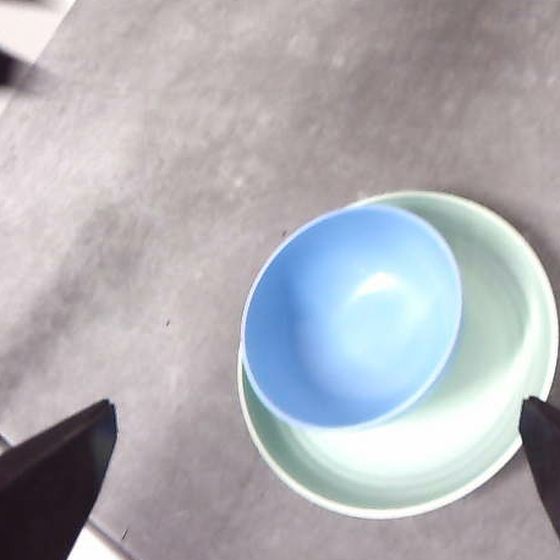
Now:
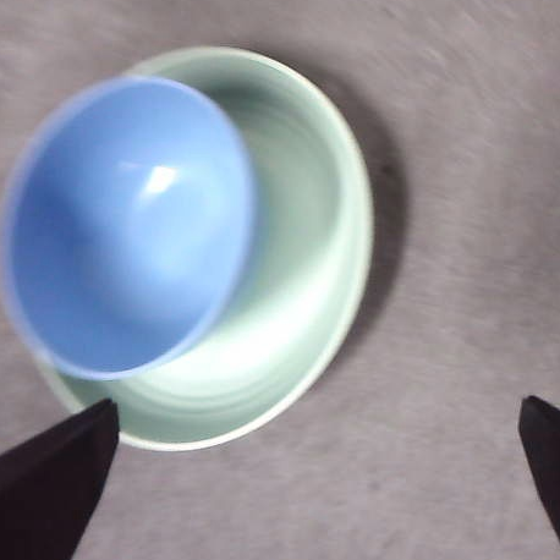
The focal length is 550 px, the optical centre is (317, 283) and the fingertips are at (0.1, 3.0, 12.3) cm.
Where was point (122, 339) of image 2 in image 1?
[314, 403]
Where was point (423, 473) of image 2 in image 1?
out of view
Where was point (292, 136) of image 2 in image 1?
[487, 270]
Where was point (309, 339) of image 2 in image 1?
[484, 443]
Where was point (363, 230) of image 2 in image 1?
[550, 356]
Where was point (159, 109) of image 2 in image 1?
[387, 229]
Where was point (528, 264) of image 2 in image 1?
out of view
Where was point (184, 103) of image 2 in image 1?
[408, 227]
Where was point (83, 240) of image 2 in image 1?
[300, 321]
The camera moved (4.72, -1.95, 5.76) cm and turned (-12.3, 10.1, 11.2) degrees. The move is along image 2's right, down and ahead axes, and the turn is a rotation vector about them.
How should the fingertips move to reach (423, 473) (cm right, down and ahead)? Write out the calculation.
In image 1: out of view, so can't triangulate
Estimated depth ≈ 24.8 cm
Right of the camera = (x - centre x) * depth / focal length = (423 - 317) * 24.8 / 550 = 4.8 cm
Down from the camera = (y - centre y) * depth / focal length = (473 - 283) * 24.8 / 550 = 8.6 cm
From the fingertips = (right, down, depth) - fingertips = (4.8, 8.6, 24.8) - (0.1, 3.0, 12.3) = (4.7, 5.6, 12.5) cm
Between the fingers? no
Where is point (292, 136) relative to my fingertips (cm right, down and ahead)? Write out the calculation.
In image 1: (487, 270)
Lens distortion: small
With the camera's turn undone = (487, 270) rotated by (12.3, -10.1, -11.2) degrees = (372, 129)
Disparity in x = 372 - 292 = 80 px
Pixels from centre = 372 - 317 = 55 px
Depth = (focal length * move right - pixels from centre * move ahead) / disparity = (550 * 4.72 - 55 * 5.76) / 80 = (2596 - 316.8) / 80 = 2279.2 / 80 = 28.5 cm
Right of the camera = (x - centre x) * depth / focal length = (292 - 317) * 28.5 / 550 = -1.3 cm
Down from the camera = (y - centre y) * depth / focal length = (136 - 283) * 28.5 / 550 = -7.6 cm
From the fingertips = (right, down, depth) - fingertips = (-1.3, -7.6, 28.5) - (0.1, 3.0, 12.3) = (-1.4, -10.6, 16.2) cm
Between the fingers? no
